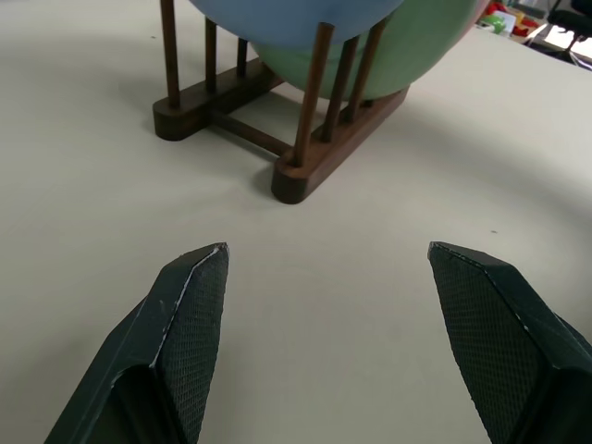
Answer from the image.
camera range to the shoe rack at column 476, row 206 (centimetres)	No shoe rack in view
